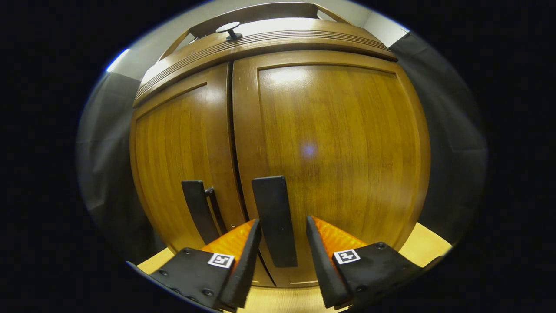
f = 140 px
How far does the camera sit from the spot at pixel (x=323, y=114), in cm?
The distance from the camera to the spot at pixel (x=323, y=114) comes out to 12.9 centimetres.
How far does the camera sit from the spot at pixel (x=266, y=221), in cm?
The distance from the camera to the spot at pixel (x=266, y=221) comes out to 11.8 centimetres.
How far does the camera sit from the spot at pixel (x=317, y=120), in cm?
The distance from the camera to the spot at pixel (x=317, y=120) comes out to 13.0 centimetres.
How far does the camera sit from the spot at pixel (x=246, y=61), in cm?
The distance from the camera to the spot at pixel (x=246, y=61) comes out to 12.9 centimetres.
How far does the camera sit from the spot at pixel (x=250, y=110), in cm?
The distance from the camera to the spot at pixel (x=250, y=110) comes out to 13.4 centimetres.
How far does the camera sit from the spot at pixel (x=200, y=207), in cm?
The distance from the camera to the spot at pixel (x=200, y=207) comes out to 11.5 centimetres.
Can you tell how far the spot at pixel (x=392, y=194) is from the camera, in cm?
Looking through the camera, the spot at pixel (x=392, y=194) is about 12.6 centimetres away.
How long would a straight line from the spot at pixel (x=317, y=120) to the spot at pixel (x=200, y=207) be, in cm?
The spot at pixel (x=317, y=120) and the spot at pixel (x=200, y=207) are 15.3 centimetres apart.
